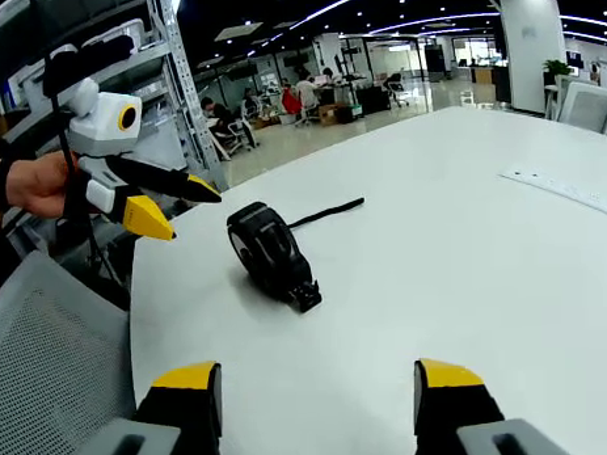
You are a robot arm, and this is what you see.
**How far apart are pixel (130, 341) and pixel (549, 253) in real space, point to point?**
51.0 centimetres

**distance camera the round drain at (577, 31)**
No round drain in view

**Which is more close to camera, pixel (346, 252) or the tape measure at (270, 253)?**
The tape measure at (270, 253)

**For this image, determine the depth of pixel (92, 126).**
19.0 centimetres

